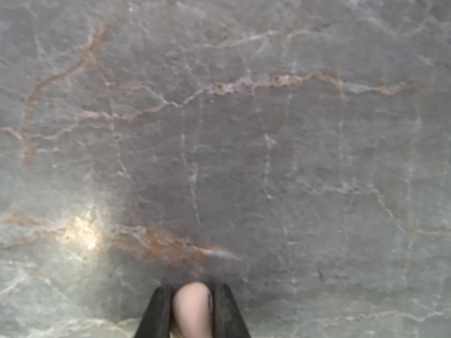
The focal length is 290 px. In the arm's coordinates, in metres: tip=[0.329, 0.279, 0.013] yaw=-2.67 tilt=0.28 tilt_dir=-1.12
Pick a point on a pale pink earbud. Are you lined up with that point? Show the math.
Pale pink earbud: pixel (192, 298)
Going straight down, the gripper lands at: (187, 302)
Offset right in the picture: about 0.001 m
Offset up in the picture: about 0.003 m
Picture right, in the arm's axes = (cos(yaw), sin(yaw)) = (cos(-2.67), sin(-2.67)) = (-0.891, -0.454)
Picture up, in the arm's axes = (-sin(yaw), cos(yaw)) = (0.454, -0.891)
Move = offset right * picture right + offset up * picture up = 0.001 * (-0.891, -0.454) + 0.003 * (0.454, -0.891) = (0.000, -0.003) m
Target = tip + move = (0.329, 0.279) + (0.000, -0.003) = (0.329, 0.276) m
Length of the move = sqrt(0.000^2 + (-0.003)^2) = 0.003 m
Lined up (within 0.02 m)? 0.003 < 0.02, so yes
